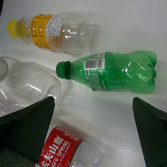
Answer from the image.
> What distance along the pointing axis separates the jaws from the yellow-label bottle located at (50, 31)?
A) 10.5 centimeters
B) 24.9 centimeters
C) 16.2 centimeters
A) 10.5 centimeters
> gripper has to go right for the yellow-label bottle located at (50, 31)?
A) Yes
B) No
B) No
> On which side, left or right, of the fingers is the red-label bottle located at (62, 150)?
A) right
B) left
B) left
